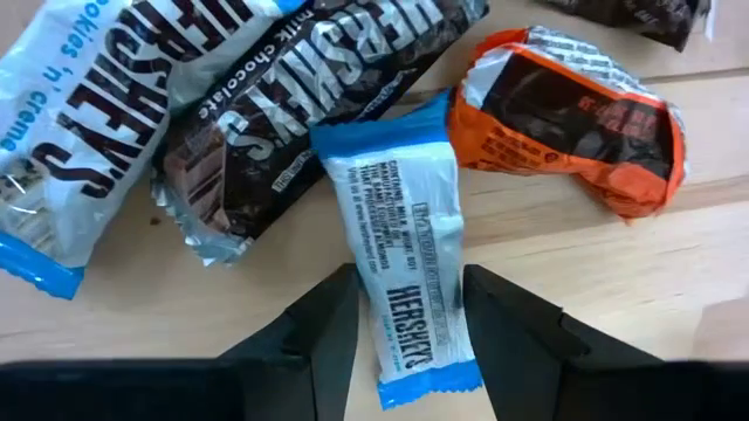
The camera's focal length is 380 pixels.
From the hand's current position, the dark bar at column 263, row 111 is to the left.
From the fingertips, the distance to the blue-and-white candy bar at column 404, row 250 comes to 2 cm.
